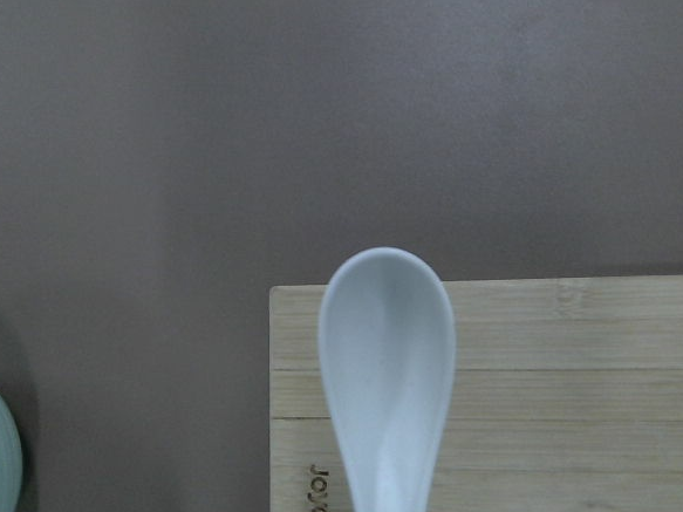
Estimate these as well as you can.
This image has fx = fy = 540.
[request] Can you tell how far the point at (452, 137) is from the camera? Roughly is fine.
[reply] Approx. 283 mm.
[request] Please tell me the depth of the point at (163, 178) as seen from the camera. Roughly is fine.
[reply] Approx. 301 mm.
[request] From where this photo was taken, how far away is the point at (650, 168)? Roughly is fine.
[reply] Approx. 269 mm.
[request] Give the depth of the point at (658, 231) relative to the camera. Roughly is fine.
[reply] Approx. 265 mm.
